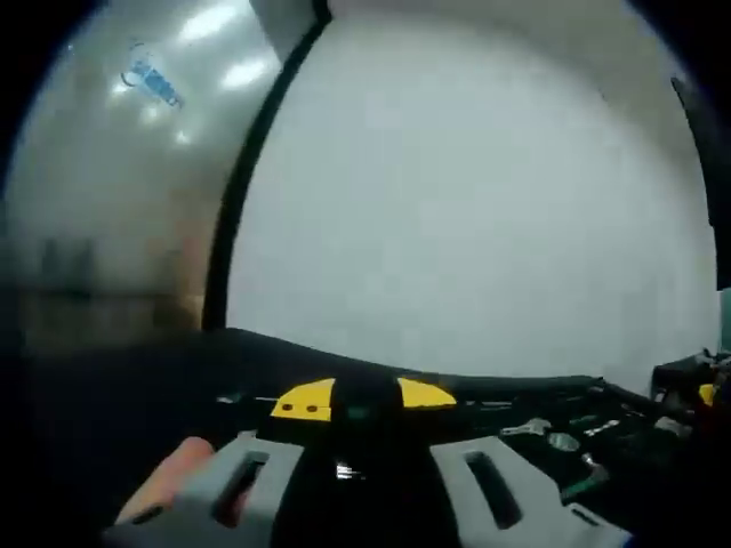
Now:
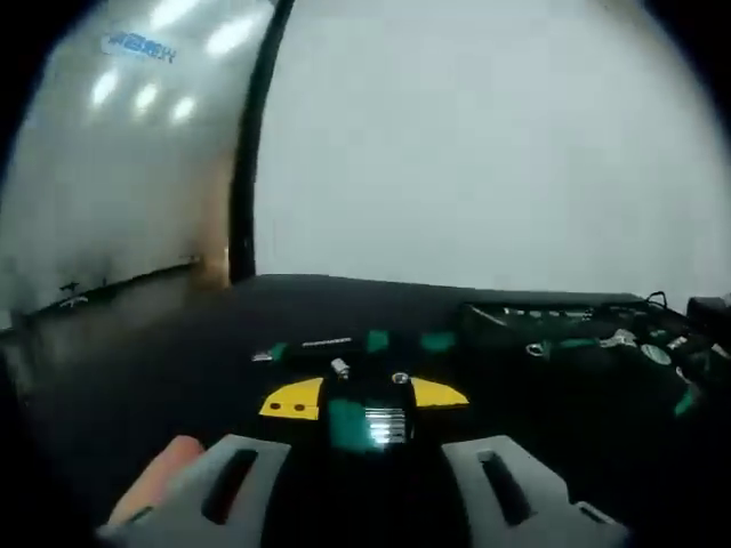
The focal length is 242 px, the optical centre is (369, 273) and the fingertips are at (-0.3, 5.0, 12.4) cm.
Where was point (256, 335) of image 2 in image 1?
[221, 381]
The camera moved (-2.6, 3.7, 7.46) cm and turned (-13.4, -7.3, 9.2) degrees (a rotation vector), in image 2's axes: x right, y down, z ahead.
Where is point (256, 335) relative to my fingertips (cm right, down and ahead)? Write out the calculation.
Same point in image 1: (221, 381)
Lens distortion: too large to triangulate
Estimated depth ≈ 26.6 cm
Right of the camera ≈ -13.9 cm
Down from the camera ≈ 7.5 cm
Offset = (right, down, depth) - fingertips = (-13.9, 7.5, 26.6) - (-0.3, 5.0, 12.4) = (-13.6, 2.5, 14.2) cm
Between the fingers? no
